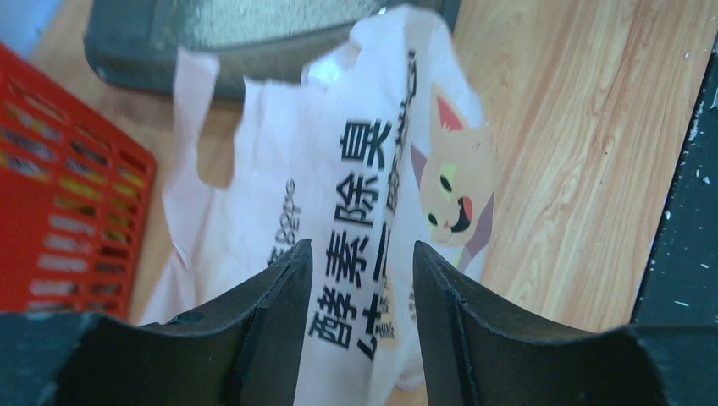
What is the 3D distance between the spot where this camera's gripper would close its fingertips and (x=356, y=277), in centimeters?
1.7

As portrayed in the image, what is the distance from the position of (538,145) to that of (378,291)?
0.815 feet

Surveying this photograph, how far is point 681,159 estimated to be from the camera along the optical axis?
1.017 feet

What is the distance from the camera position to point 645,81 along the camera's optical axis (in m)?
0.330

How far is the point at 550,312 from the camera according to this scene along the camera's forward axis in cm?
30.1

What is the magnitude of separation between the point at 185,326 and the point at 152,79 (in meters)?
0.333

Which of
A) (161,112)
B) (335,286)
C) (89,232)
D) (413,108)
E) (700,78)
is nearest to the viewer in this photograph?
(335,286)

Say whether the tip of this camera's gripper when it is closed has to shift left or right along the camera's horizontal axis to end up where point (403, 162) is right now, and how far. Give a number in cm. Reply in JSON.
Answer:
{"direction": "right", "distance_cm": 2.2}

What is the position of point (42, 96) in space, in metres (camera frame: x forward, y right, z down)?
(0.251, -0.223, -0.076)

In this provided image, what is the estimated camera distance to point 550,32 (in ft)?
1.161

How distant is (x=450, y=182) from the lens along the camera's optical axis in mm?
227

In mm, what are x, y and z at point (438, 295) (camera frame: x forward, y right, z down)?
(100, 20, 24)

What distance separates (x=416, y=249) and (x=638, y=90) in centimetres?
31.7

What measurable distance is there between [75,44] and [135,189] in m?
0.244

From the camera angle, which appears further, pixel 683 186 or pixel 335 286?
pixel 683 186

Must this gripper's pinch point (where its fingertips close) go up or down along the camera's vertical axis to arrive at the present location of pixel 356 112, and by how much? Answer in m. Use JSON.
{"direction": "up", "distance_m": 0.061}

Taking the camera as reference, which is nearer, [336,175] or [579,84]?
[336,175]

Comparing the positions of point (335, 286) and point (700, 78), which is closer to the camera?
point (335, 286)

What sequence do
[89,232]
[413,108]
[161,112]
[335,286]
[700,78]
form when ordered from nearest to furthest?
1. [335,286]
2. [413,108]
3. [89,232]
4. [700,78]
5. [161,112]

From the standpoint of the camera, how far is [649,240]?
301 mm

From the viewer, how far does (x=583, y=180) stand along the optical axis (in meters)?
0.319

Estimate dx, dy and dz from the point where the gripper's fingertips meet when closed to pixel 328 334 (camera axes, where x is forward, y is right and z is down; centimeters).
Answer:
(1.2, -1.5, 3.9)

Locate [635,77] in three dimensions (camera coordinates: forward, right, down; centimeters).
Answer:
(33.2, 24.8, -11.9)

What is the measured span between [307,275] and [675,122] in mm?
361

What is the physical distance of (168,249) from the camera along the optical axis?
0.364 metres

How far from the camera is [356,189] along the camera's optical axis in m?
0.165

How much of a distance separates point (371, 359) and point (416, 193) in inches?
3.77
